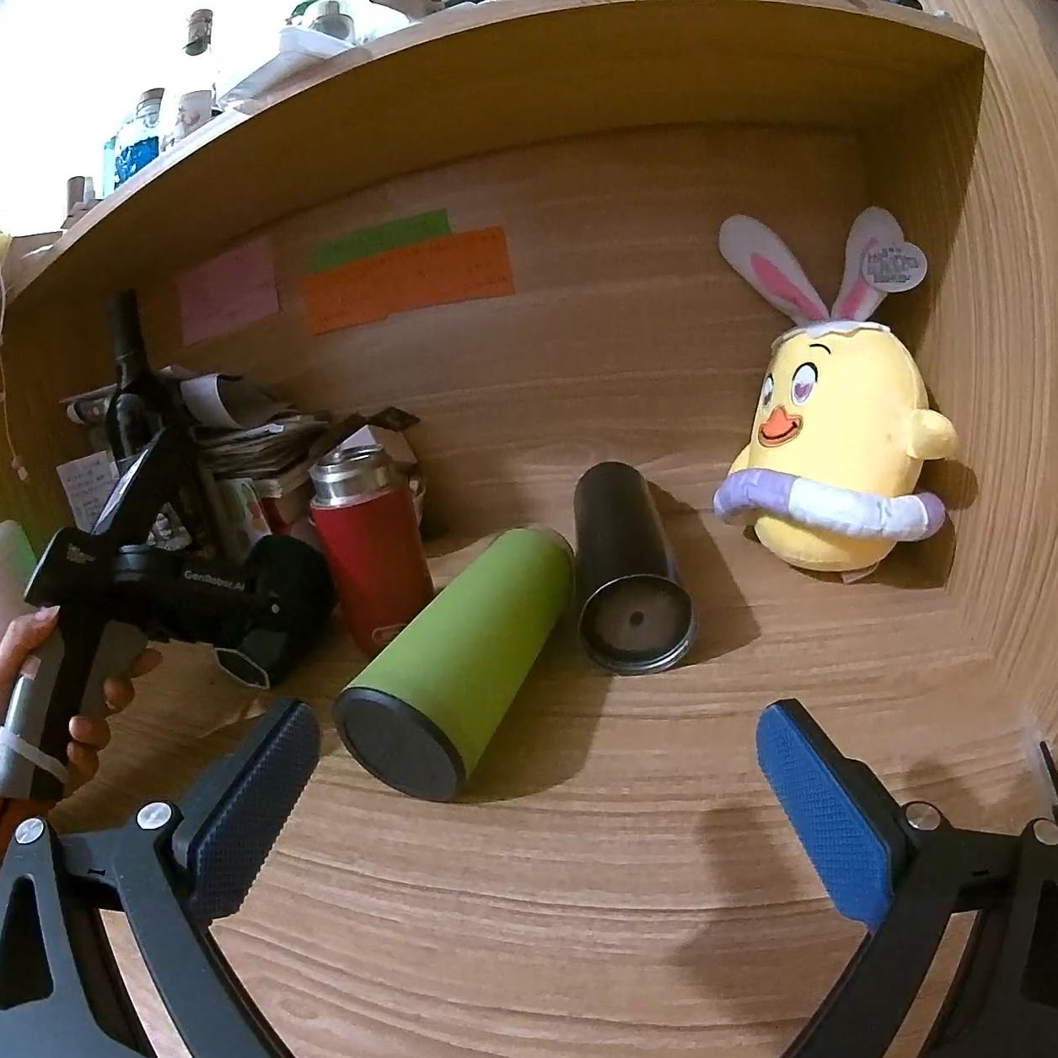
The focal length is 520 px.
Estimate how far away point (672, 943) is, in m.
0.142
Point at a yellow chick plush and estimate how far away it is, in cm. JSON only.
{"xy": [824, 477], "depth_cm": 27.7}
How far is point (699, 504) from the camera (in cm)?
46.1
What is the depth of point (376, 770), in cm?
21.9
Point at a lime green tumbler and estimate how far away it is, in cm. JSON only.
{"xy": [421, 716], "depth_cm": 19.1}
